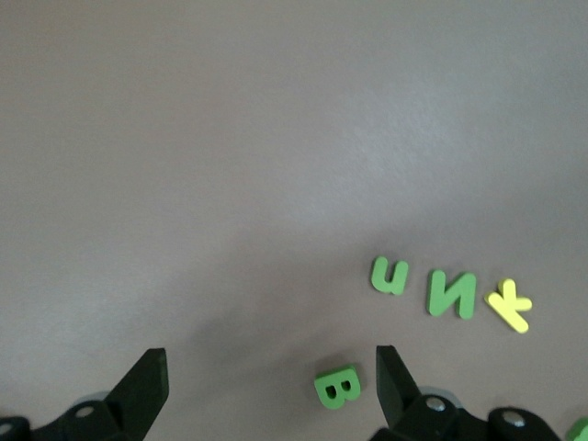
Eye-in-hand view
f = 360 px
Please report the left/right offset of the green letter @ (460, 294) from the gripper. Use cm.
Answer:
11.1 cm to the right
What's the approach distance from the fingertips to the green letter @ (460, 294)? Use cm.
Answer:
5.1 cm
